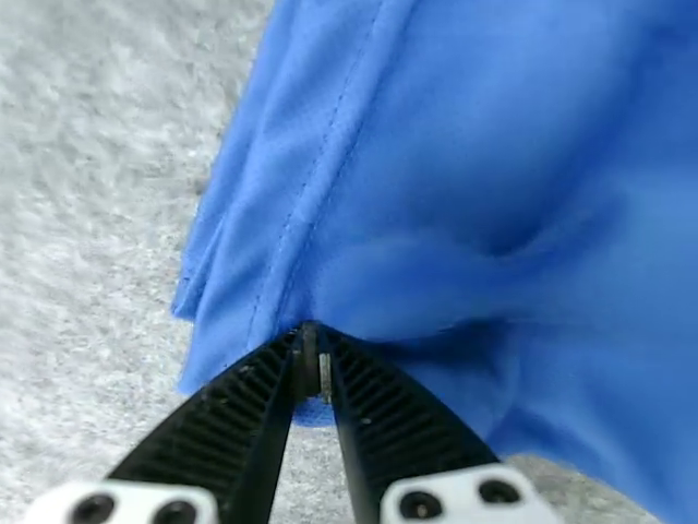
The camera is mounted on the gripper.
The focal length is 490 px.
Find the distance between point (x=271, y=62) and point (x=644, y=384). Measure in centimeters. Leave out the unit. 11.8
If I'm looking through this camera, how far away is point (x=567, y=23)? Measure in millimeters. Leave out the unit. 87
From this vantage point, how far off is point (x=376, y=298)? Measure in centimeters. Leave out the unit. 12.2
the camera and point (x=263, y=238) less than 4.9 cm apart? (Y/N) N.
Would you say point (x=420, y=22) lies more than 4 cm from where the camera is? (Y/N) Y.
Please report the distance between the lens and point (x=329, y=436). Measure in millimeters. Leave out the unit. 156
